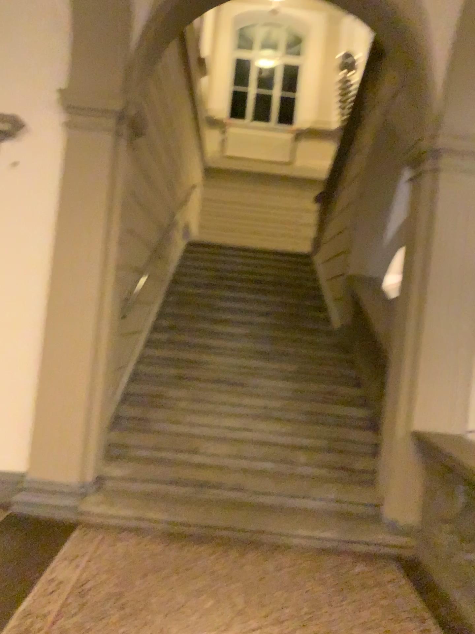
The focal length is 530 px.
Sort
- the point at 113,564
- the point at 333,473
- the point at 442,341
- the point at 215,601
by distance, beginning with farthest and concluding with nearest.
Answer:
the point at 333,473 > the point at 442,341 > the point at 113,564 > the point at 215,601

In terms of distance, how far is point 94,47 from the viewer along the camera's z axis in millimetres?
3734

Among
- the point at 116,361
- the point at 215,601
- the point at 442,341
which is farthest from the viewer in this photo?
the point at 116,361

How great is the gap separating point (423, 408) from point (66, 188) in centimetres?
300

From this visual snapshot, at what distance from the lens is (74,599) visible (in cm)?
276

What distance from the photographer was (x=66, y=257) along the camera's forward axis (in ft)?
12.4

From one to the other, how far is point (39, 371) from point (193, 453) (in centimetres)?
142

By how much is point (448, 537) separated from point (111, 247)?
2.98 meters

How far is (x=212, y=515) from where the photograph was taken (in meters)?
3.77

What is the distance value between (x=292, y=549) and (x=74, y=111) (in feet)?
11.1

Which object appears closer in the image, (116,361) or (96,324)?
(96,324)

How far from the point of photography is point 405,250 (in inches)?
157

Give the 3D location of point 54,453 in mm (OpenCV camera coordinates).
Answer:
(-1291, 1014, 3768)

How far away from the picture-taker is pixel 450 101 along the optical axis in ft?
12.6

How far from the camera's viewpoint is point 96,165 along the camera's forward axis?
382cm

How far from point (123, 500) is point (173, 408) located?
121 centimetres

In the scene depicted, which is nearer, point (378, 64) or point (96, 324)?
point (96, 324)

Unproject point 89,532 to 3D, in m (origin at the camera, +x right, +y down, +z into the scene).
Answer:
(-0.98, 1.48, 3.54)

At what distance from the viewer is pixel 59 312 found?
3762 millimetres

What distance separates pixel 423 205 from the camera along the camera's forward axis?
3.88 meters

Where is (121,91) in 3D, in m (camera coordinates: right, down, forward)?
(-0.83, -1.56, 3.81)

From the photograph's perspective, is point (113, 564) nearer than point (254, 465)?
Yes

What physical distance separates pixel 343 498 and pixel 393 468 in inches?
17.9
